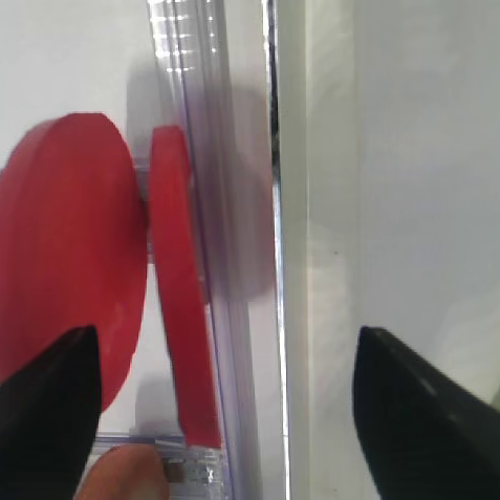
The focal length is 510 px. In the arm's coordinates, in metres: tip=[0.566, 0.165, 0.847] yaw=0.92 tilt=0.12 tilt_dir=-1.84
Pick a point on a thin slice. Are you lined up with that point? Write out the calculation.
Thin slice: pixel (179, 313)
Going straight down, the gripper lands at: (226, 346)
Offset right in the image ≈ -0.009 m
Offset up in the image ≈ 0.016 m
Image right, in the arm's axes = (cos(yaw), sin(yaw)) = (cos(0.92), sin(0.92)) = (0.606, 0.796)
Image up, in the arm's axes = (-sin(yaw), cos(yaw)) = (-0.796, 0.606)
Move = offset right × image right + offset up × image up = -0.009 × (0.606, 0.796) + 0.016 × (-0.796, 0.606) = (-0.018, 0.003) m
Target = tip + move = (0.566, 0.165) + (-0.018, 0.003) = (0.548, 0.168) m
Length of the move = √((-0.018)² + 0.003²) = 0.018 m
Lined up (within 0.02 m)? 0.018 < 0.02, so yes
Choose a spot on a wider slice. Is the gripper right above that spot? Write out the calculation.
Wider slice: pixel (59, 262)
Going straight down, the gripper lands at: (226, 346)
Offset right in the image ≈ -0.036 m
Offset up in the image ≈ 0.022 m
Image right, in the arm's axes = (cos(yaw), sin(yaw)) = (cos(0.92), sin(0.92)) = (0.606, 0.796)
Image up, in the arm's axes = (-sin(yaw), cos(yaw)) = (-0.796, 0.606)
Move = offset right × image right + offset up × image up = -0.036 × (0.606, 0.796) + 0.022 × (-0.796, 0.606) = (-0.039, -0.015) m
Target = tip + move = (0.566, 0.165) + (-0.039, -0.015) = (0.527, 0.150) m
Length of the move = √((-0.039)² + (-0.015)²) = 0.042 m
Lined up (within 0.02 m)? 0.042 ≥ 0.02, so no
